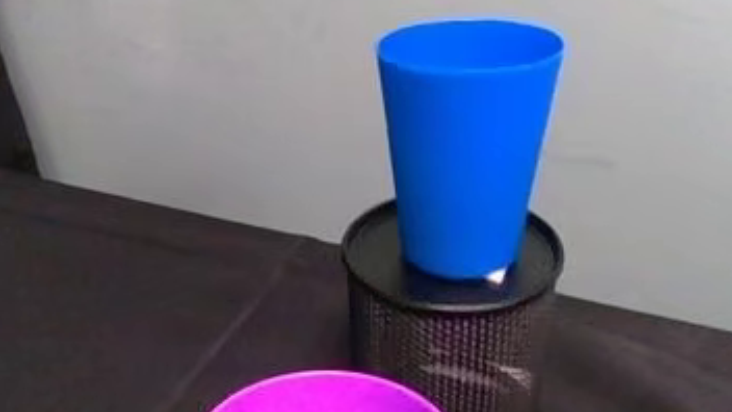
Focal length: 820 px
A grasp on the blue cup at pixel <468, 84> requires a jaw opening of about 0.051m.
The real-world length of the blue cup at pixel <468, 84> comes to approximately 0.100m.
